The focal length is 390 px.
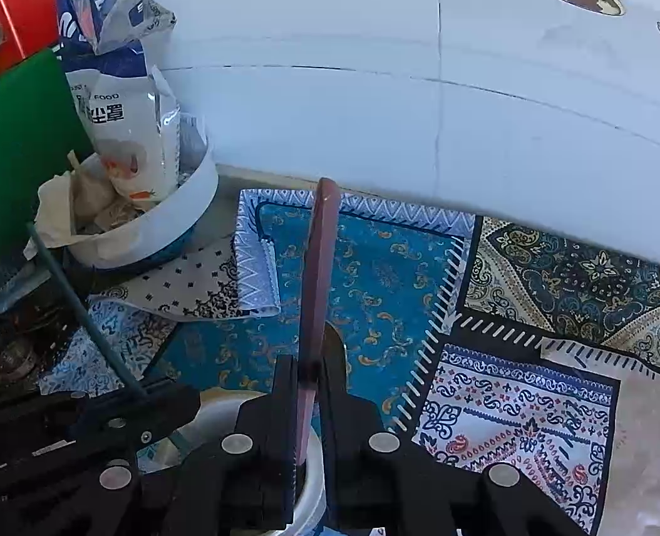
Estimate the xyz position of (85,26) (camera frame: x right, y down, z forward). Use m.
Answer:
(-0.164, -0.169, 0.188)

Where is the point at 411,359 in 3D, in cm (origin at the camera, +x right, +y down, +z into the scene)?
(6.5, 7.3, 29.8)

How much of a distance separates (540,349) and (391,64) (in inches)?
10.12

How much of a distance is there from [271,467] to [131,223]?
27.2 cm

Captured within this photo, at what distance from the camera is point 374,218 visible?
0.351 meters

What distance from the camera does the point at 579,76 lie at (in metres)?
0.195

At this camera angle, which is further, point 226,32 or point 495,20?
point 226,32

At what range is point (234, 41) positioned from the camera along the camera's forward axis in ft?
0.956

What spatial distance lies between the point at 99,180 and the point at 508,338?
438mm

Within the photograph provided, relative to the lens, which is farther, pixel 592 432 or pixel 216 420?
pixel 592 432

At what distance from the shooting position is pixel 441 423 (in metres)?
0.262

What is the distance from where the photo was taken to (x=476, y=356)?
29.4 cm

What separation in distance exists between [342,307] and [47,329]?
11.18 inches

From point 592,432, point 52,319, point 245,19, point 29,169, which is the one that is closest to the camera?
point 592,432

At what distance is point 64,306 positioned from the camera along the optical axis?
30.5 centimetres

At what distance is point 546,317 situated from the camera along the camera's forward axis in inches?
12.08

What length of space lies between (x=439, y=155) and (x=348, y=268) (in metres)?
0.134

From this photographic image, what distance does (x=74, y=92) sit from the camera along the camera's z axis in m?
0.274

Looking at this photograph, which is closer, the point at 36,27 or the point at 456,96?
the point at 456,96

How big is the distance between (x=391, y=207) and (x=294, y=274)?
0.110m

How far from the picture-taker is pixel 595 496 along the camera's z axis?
200 mm

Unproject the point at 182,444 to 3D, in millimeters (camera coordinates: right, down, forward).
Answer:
(-78, 95, 181)

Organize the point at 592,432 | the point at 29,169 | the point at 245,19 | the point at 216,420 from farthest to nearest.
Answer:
the point at 29,169, the point at 245,19, the point at 592,432, the point at 216,420
